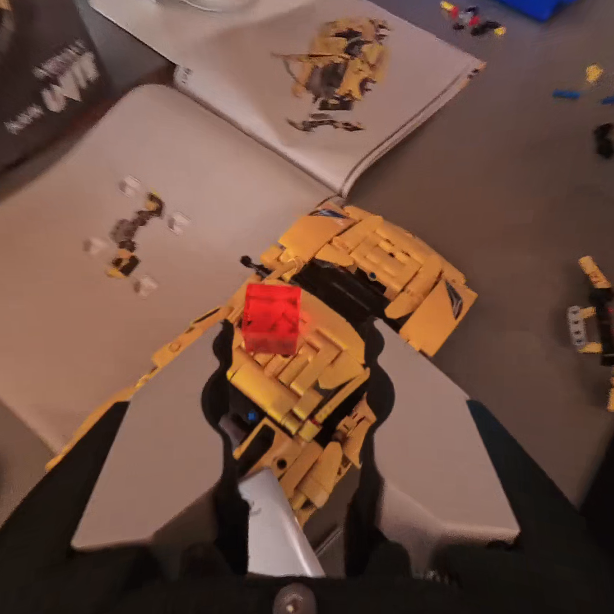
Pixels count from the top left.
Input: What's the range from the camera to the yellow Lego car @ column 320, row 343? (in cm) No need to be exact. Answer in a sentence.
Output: Its depth is about 18 cm.
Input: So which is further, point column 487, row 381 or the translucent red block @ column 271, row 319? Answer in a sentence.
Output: I think point column 487, row 381.
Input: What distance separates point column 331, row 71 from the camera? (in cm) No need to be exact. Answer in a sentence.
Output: Point column 331, row 71 sits about 39 cm away.
